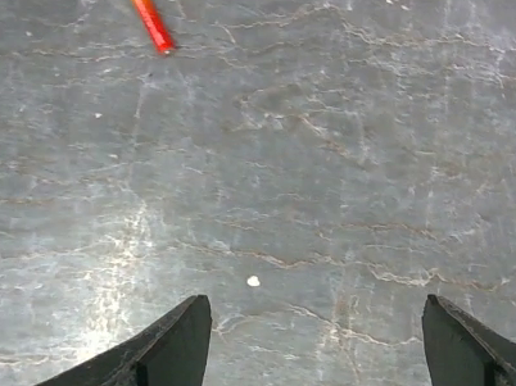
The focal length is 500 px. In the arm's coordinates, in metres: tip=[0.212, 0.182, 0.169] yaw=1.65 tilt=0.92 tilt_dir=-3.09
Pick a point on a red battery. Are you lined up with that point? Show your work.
Red battery: at (150, 17)
Spot straight below the gripper: (304, 287)
Error right in the image ≈ -0.091 m
Error up in the image ≈ 0.160 m
Image right, in the arm's axes = (cos(yaw), sin(yaw)) = (cos(1.65), sin(1.65)) = (-0.079, 0.997)
Image up, in the arm's axes = (-sin(yaw), cos(yaw)) = (-0.997, -0.079)
Move = error right · image right + error up · image up = -0.091 · (-0.079, 0.997) + 0.160 · (-0.997, -0.079) = (-0.152, -0.103) m
Goal = tip + move = (0.212, 0.182) + (-0.152, -0.103) = (0.060, 0.079) m
Distance to move = √((-0.152)² + (-0.103)²) = 0.184 m
Lined up (within 0.02 m)? 0.184 ≥ 0.02, so no
